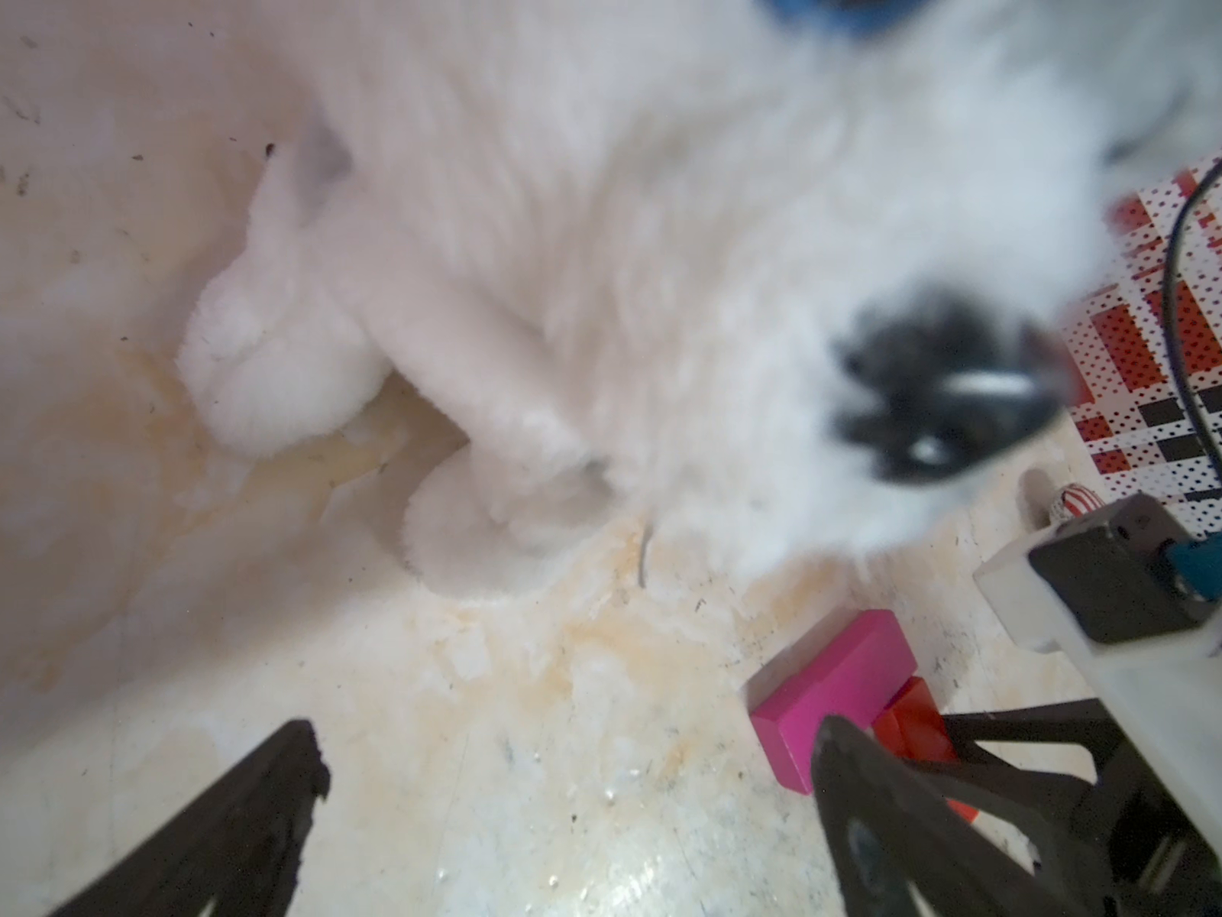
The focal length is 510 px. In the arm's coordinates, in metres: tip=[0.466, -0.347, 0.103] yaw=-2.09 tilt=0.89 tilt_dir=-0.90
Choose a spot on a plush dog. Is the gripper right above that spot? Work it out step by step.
Plush dog: at (715, 243)
Going straight down, the gripper lands at: (452, 701)
Error right in the picture ≈ -0.021 m (measured parallel to the ground, though from here the point appears right of the landing spot)
Error up in the picture ≈ 0.043 m
Picture right, in the arm's axes = (cos(yaw), sin(yaw)) = (cos(-2.09), sin(-2.09)) = (-0.496, -0.868)
Picture up, in the arm's axes = (-sin(yaw), cos(yaw)) = (0.868, -0.496)
Move = error right × picture right + error up × picture up = -0.021 × (-0.496, -0.868) + 0.043 × (0.868, -0.496) = (0.048, -0.003) m
Target = tip + move = (0.466, -0.347) + (0.048, -0.003) = (0.514, -0.350) m
Distance to move = √(0.048² + (-0.003)²) = 0.048 m
Lined up (within 0.02 m)? 0.048 ≥ 0.02, so no
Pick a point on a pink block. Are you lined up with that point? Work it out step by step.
Pink block: at (862, 666)
Going straight down, the gripper lands at: (452, 701)
Error right in the picture ≈ 0.177 m
Error up in the picture ≈ 0.008 m
Picture right, in the arm's axes = (cos(yaw), sin(yaw)) = (cos(-2.09), sin(-2.09)) = (-0.496, -0.868)
Picture up, in the arm's axes = (-sin(yaw), cos(yaw)) = (0.868, -0.496)
Move = error right × picture right + error up × picture up = 0.177 × (-0.496, -0.868) + 0.008 × (0.868, -0.496) = (-0.081, -0.158) m
Target = tip + move = (0.466, -0.347) + (-0.081, -0.158) = (0.385, -0.505) m
Distance to move = √((-0.081)² + (-0.158)²) = 0.178 m
Lined up (within 0.02 m)? 0.178 ≥ 0.02, so no
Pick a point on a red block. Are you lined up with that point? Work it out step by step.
Red block: at (908, 730)
Going straight down, the gripper lands at: (452, 701)
Error right in the picture ≈ 0.205 m
Error up in the picture ≈ -0.018 m
Picture right, in the arm's axes = (cos(yaw), sin(yaw)) = (cos(-2.09), sin(-2.09)) = (-0.496, -0.868)
Picture up, in the arm's axes = (-sin(yaw), cos(yaw)) = (0.868, -0.496)
Move = error right × picture right + error up × picture up = 0.205 × (-0.496, -0.868) + (-0.018) × (0.868, -0.496) = (-0.117, -0.169) m
Target = tip + move = (0.466, -0.347) + (-0.117, -0.169) = (0.349, -0.516) m
Distance to move = √((-0.117)² + (-0.169)²) = 0.206 m
Lined up (within 0.02 m)? 0.206 ≥ 0.02, so no
